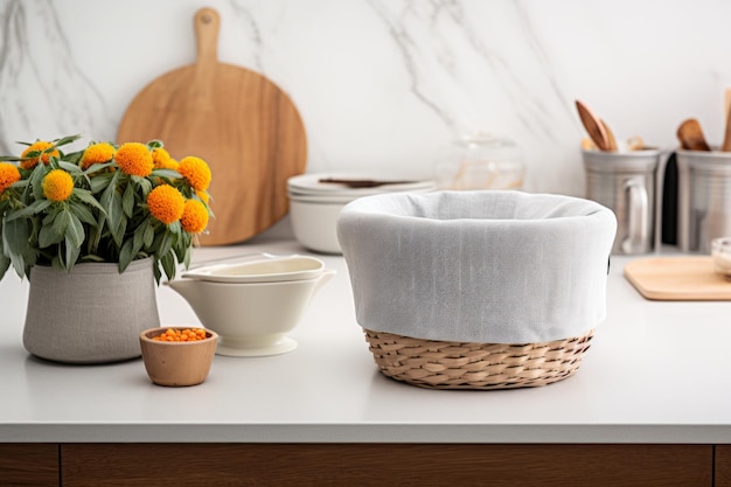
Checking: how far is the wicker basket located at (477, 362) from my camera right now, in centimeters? 161.4 centimeters
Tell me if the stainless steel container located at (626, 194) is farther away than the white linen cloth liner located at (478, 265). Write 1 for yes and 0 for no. 1
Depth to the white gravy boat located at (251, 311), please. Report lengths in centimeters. 172.0 centimeters
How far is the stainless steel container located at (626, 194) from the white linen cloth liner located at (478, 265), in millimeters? 779 millimeters
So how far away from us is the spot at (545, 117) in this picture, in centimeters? 243.5 centimeters
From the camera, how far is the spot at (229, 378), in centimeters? 166.9 centimeters
